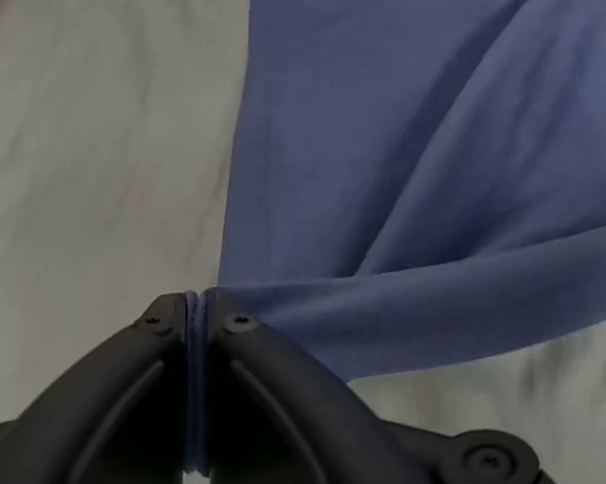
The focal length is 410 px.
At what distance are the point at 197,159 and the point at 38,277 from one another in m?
0.129

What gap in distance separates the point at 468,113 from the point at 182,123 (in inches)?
7.68

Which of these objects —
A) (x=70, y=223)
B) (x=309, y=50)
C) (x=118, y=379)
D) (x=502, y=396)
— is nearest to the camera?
(x=118, y=379)

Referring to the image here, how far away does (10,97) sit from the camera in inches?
10.96

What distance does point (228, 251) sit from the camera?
0.235m

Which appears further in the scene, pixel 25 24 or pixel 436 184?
pixel 25 24

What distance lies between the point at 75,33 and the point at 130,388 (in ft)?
1.198

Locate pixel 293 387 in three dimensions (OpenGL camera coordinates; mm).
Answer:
(-1, -28, -78)

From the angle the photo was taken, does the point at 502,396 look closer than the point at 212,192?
Yes

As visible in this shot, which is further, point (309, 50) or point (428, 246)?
point (309, 50)

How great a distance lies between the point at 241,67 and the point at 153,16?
11.2cm

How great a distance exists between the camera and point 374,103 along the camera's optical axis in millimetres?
268

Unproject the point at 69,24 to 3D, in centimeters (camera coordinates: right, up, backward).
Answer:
(-22.1, 20.5, -31.2)

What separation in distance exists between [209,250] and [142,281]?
43 mm

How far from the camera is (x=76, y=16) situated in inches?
12.42

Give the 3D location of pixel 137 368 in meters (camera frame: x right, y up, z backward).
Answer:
(-0.031, -0.027, -0.078)

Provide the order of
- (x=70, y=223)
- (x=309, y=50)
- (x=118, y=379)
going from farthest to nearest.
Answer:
(x=309, y=50), (x=70, y=223), (x=118, y=379)

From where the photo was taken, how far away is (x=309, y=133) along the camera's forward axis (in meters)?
0.262

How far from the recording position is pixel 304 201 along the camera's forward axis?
246 mm

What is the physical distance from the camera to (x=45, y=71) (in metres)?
0.288

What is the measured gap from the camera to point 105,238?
235 millimetres

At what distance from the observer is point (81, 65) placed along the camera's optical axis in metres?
0.289

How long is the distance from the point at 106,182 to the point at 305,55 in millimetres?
172
